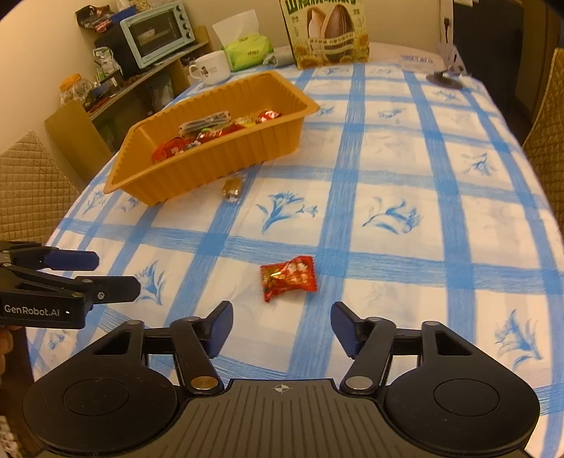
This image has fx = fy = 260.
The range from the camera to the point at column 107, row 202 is 36.7 centimetres.
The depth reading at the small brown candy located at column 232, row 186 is 29.2 centimetres.
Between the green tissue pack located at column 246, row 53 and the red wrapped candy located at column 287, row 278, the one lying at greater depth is the green tissue pack.
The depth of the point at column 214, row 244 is 26.1 centimetres.
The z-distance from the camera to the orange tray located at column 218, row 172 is 31.2 centimetres.
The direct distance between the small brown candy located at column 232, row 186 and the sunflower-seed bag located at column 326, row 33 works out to 47.5 centimetres.
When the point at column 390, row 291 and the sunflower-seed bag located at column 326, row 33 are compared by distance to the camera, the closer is the point at column 390, row 291.
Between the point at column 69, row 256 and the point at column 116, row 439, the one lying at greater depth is the point at column 69, row 256.
